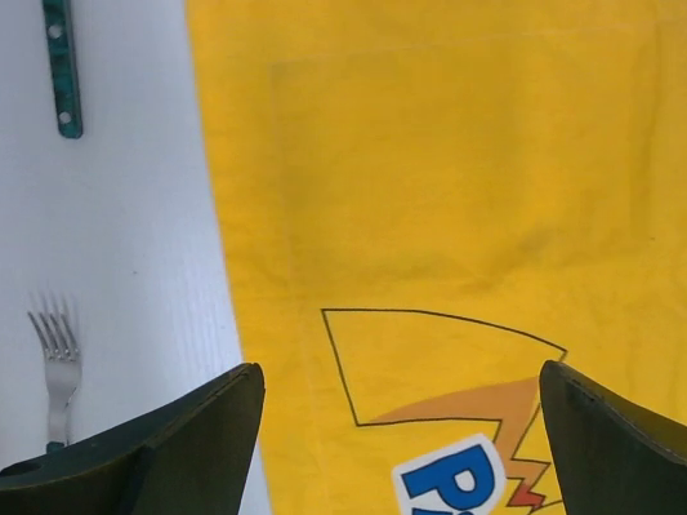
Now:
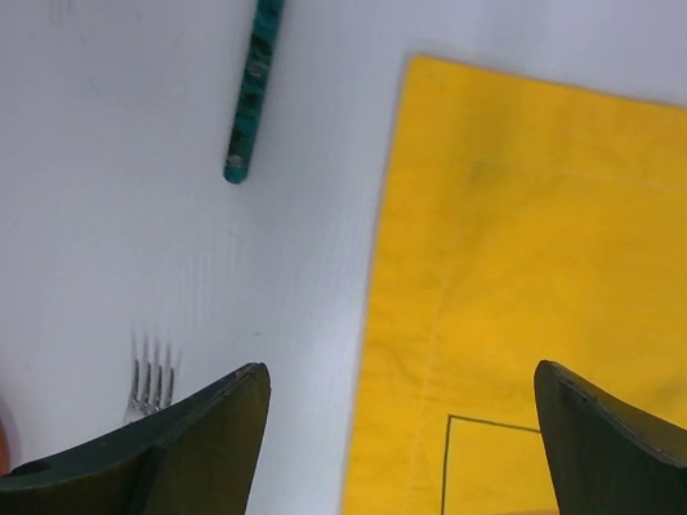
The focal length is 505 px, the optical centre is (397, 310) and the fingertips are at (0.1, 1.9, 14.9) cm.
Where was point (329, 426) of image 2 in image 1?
[220, 346]
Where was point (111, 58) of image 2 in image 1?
out of view
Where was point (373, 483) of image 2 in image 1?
[275, 394]
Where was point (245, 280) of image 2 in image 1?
[110, 224]
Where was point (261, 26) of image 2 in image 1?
out of view
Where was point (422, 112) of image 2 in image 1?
[210, 33]
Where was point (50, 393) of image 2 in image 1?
out of view
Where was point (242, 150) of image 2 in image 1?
[68, 106]
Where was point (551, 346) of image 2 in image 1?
[400, 223]
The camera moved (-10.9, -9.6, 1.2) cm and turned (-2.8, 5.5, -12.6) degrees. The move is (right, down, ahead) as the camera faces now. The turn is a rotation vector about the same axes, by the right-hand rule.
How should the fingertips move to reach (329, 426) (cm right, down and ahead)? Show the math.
Same point in image 1: (220, 346)
Lens distortion: small
Corrected for the turn = (220, 346) rotated by (2.8, -5.5, 12.6) degrees = (163, 276)
Disparity in x = 163 - 329 = -166 px
Pixels from centre = 163 - 397 = -234 px
Depth = (focal length * move right - pixels from centre * move ahead) / disparity = (505 * (-10.9) - (-234) * 1.2) / (-166) = (-5504.5 - (-280.8)) / (-166) = -5223.7 / (-166) = 31.5 cm
Right of the camera = (x - centre x) * depth / focal length = (329 - 397) * 31.5 / 505 = -4.2 cm
Down from the camera = (y - centre y) * depth / focal length = (426 - 310) * 31.5 / 505 = 7.2 cm
From the fingertips = (right, down, depth) - fingertips = (-4.2, 7.2, 31.5) - (0.1, 1.9, 14.9) = (-4.3, 5.3, 16.6) cm
Between the fingers? no
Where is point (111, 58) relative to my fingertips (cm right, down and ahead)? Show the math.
Same point in image 1: out of view, so can't triangulate
Depth by eye: about 24.6 cm
Right of the camera: about -14.1 cm
Down from the camera: about -12.4 cm
From the fingertips = (right, down, depth) - fingertips = (-14.1, -12.4, 24.6) - (0.1, 1.9, 14.9) = (-14.2, -14.3, 9.7) cm
Between the fingers? no
